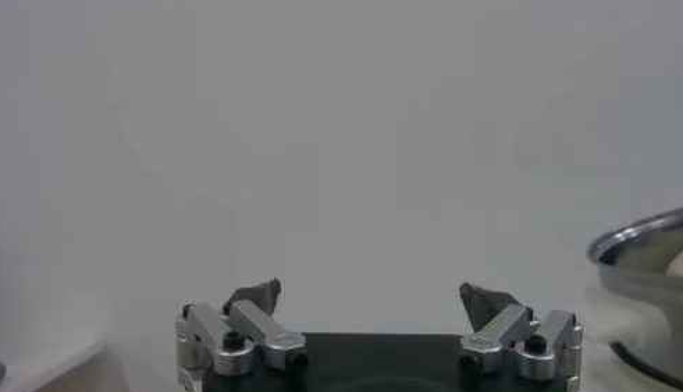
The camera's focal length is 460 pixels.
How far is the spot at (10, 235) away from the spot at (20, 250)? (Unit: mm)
26
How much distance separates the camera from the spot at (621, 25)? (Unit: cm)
62.3
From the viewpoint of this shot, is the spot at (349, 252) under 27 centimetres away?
no
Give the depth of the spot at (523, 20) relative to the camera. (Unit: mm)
626
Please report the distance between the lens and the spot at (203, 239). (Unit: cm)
65.8
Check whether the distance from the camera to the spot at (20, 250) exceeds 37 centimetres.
yes
